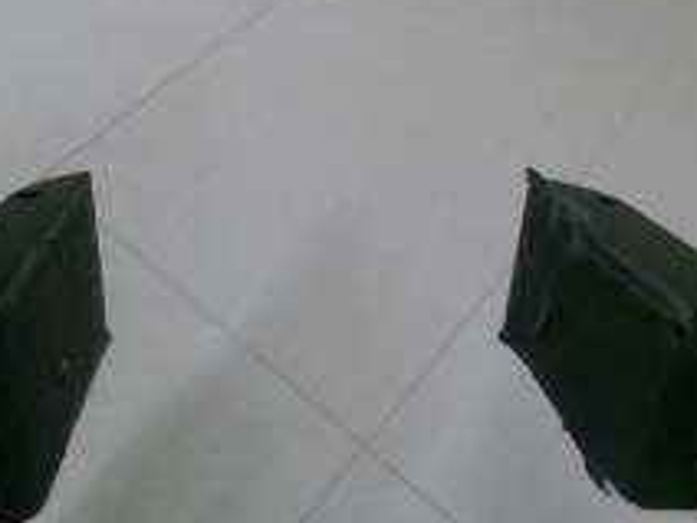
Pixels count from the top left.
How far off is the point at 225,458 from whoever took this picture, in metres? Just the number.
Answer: 0.13
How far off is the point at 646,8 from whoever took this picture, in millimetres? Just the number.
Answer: 219
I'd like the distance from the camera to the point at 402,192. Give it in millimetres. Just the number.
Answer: 171
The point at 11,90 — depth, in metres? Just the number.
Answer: 0.17
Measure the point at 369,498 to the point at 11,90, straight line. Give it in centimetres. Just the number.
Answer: 13
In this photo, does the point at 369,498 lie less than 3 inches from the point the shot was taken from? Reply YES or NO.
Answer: NO
